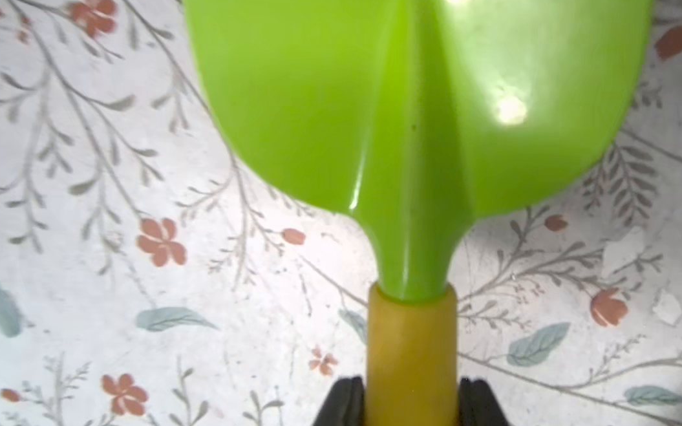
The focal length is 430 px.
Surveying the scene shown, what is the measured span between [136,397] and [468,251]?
0.141 metres

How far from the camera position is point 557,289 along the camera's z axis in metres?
0.140

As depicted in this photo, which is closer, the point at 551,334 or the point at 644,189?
the point at 644,189

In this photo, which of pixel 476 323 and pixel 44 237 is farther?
pixel 44 237

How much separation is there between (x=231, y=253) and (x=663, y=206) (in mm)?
146

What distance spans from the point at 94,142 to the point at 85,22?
0.122ft

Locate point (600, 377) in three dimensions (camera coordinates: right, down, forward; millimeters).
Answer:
(90, 53, 145)

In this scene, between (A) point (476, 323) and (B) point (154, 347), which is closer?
(A) point (476, 323)

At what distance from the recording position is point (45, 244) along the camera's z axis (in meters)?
0.184

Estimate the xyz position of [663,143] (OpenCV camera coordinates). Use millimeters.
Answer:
(99, -19, 118)

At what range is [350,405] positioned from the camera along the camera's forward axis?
87 mm

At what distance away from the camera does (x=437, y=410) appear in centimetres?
7.5

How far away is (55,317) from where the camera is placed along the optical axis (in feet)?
0.635

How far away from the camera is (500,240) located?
0.459 ft

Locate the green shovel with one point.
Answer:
(414, 9)

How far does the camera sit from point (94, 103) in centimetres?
16.1

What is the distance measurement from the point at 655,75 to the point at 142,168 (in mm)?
170

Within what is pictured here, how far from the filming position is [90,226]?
17.7 centimetres
